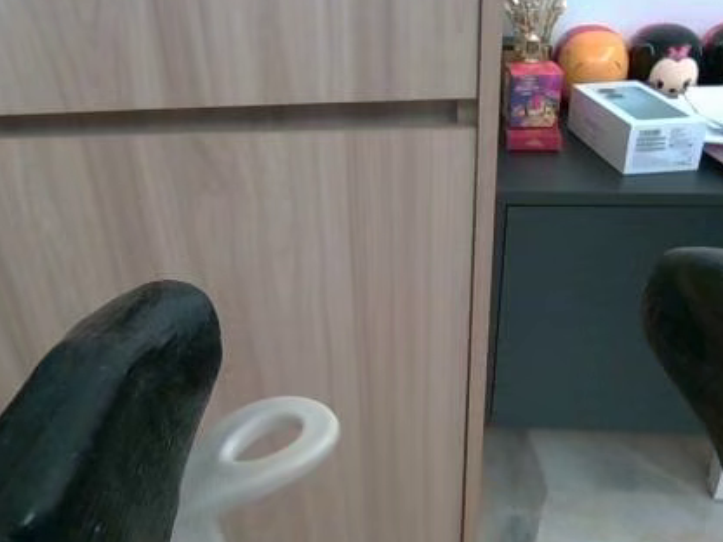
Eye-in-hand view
| pixel x=318, y=16 distance to camera | 52.2 cm |
| lens-to-pixel x=715, y=304 distance | 8.8 cm |
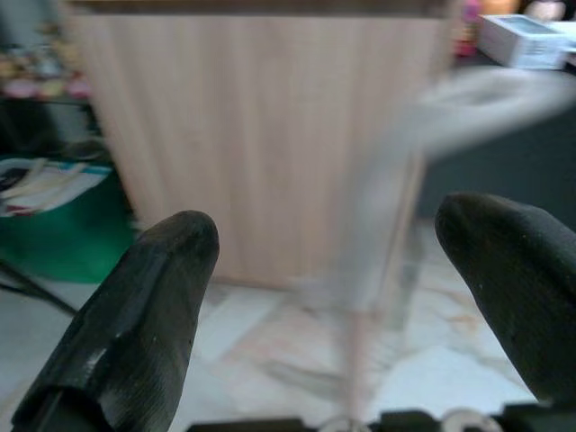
| pixel x=306, y=309 distance to camera | 91.7 cm |
| lens-to-pixel x=328, y=23 distance | 48.3 cm |
